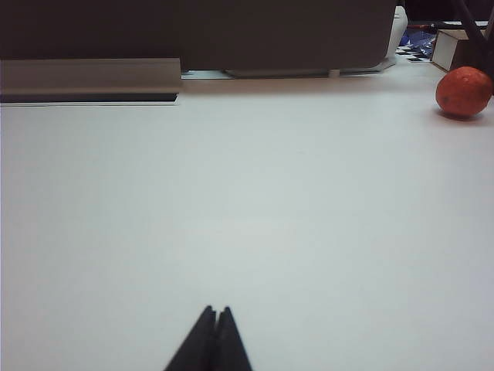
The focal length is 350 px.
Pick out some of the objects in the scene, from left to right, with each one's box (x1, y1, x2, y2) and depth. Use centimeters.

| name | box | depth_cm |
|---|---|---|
| black monitor | [0, 0, 396, 70] | 69.4 |
| black and white checkerboard | [396, 46, 431, 63] | 90.3 |
| brown cardboard box | [431, 29, 482, 71] | 76.4 |
| orange fruit | [435, 66, 493, 117] | 52.9 |

